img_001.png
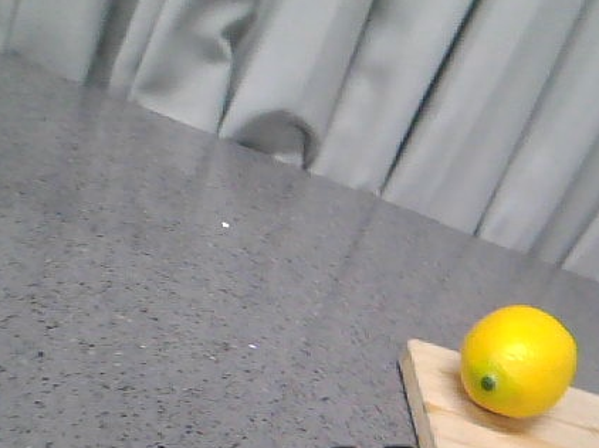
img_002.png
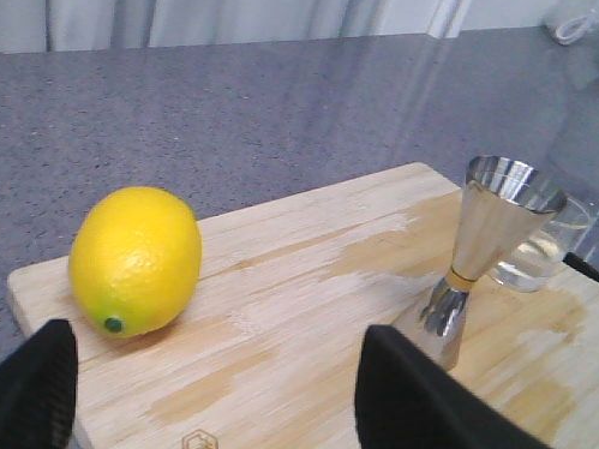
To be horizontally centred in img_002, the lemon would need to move right.
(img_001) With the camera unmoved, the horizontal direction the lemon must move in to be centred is left.
